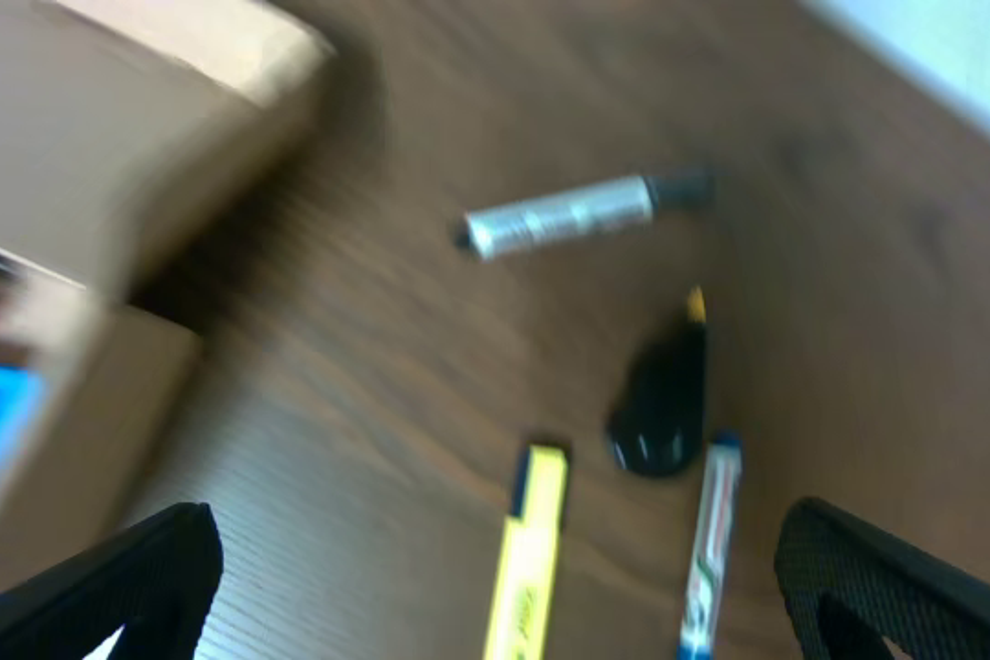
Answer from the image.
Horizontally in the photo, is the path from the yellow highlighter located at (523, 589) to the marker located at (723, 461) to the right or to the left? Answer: Right
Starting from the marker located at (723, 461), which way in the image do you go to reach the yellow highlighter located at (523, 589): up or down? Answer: Down
